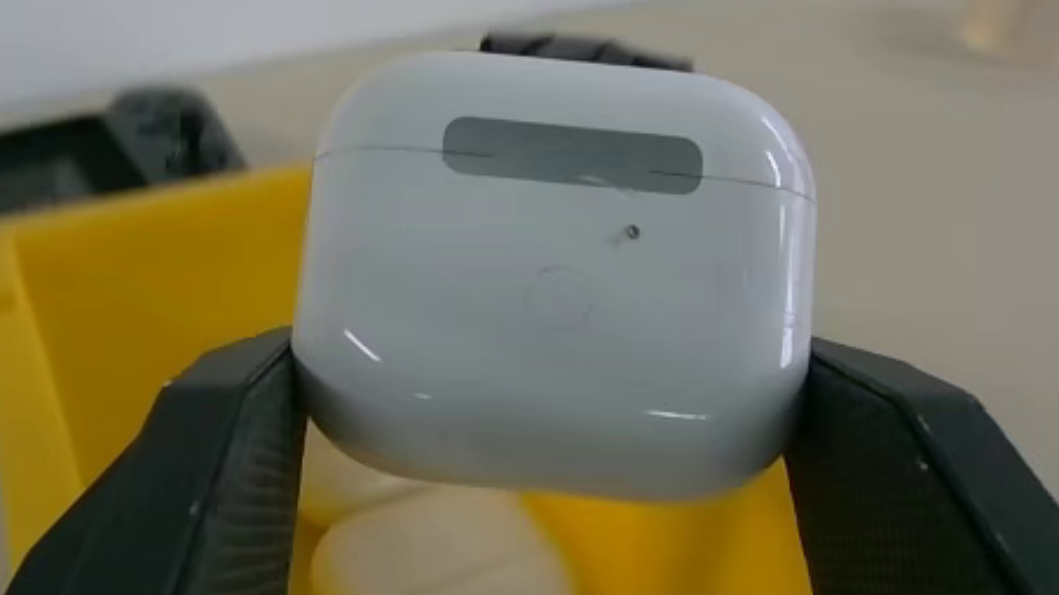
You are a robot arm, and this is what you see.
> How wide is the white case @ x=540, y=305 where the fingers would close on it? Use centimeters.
Approximately 5 centimeters.
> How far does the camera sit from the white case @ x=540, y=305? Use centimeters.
Approximately 9 centimeters.
